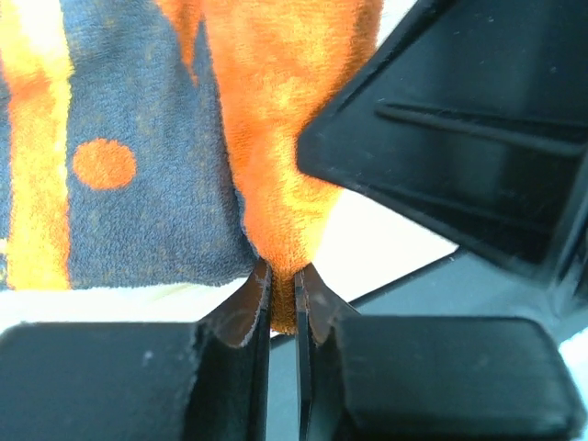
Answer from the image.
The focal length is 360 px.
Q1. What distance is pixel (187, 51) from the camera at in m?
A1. About 0.130 m

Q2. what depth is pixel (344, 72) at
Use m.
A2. About 0.111 m

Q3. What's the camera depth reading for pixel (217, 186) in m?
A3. About 0.141 m

